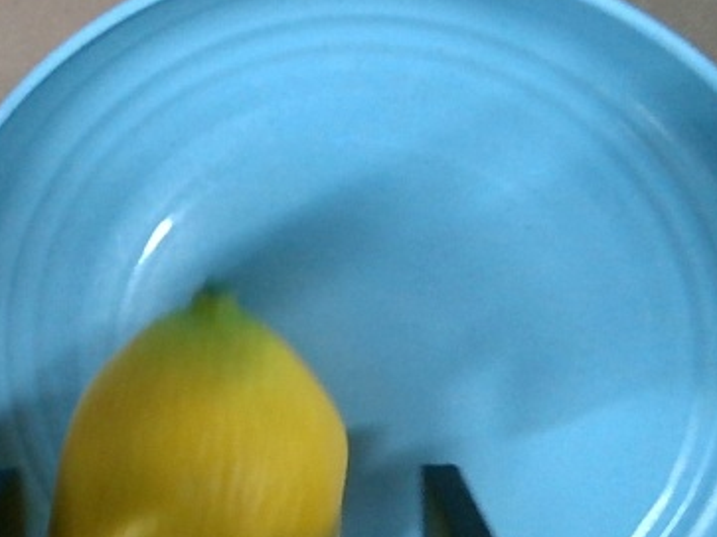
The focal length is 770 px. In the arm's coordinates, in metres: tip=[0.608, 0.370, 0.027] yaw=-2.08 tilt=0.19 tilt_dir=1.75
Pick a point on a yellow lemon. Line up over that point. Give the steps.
Yellow lemon: at (200, 490)
Going straight down, the gripper lands at: (225, 484)
Gap right in the picture ≈ 0.001 m
Gap up in the picture ≈ 0.017 m
Picture right, in the arm's axes = (cos(yaw), sin(yaw)) = (cos(-2.08), sin(-2.08)) = (-0.487, -0.873)
Picture up, in the arm's axes = (-sin(yaw), cos(yaw)) = (0.873, -0.487)
Move = gap right · picture right + gap up · picture up = 0.001 · (-0.487, -0.873) + 0.017 · (0.873, -0.487) = (0.014, -0.009) m
Target = tip + move = (0.608, 0.370) + (0.014, -0.009) = (0.622, 0.361) m
Length of the move = √(0.014² + (-0.009)²) = 0.017 m
Lined up before the move (within 0.02 m)? 0.017 < 0.02, so yes
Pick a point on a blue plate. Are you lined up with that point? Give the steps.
Blue plate: at (528, 265)
Going straight down, the gripper lands at: (225, 484)
Gap right in the picture ≈ 0.064 m
Gap up in the picture ≈ 0.044 m
Picture right, in the arm's axes = (cos(yaw), sin(yaw)) = (cos(-2.08), sin(-2.08)) = (-0.487, -0.873)
Picture up, in the arm's axes = (-sin(yaw), cos(yaw)) = (0.873, -0.487)
Move = gap right · picture right + gap up · picture up = 0.064 · (-0.487, -0.873) + 0.044 · (0.873, -0.487) = (0.007, -0.077) m
Target = tip + move = (0.608, 0.370) + (0.007, -0.077) = (0.615, 0.293) m
Length of the move = √(0.007² + (-0.077)²) = 0.077 m
Lined up (within 0.02 m)? 0.077 ≥ 0.02, so no
